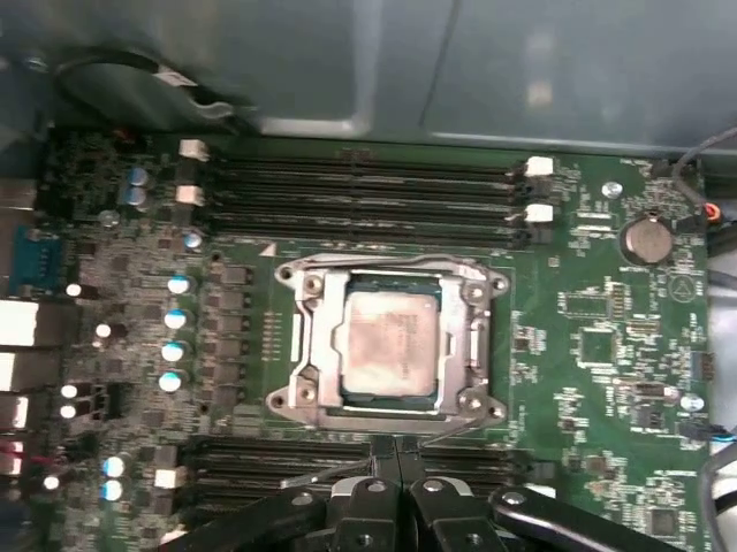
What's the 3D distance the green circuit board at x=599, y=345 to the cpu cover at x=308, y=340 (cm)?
12.9 cm.
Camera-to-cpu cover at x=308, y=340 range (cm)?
19.5 cm.
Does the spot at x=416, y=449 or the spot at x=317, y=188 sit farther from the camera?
The spot at x=317, y=188.
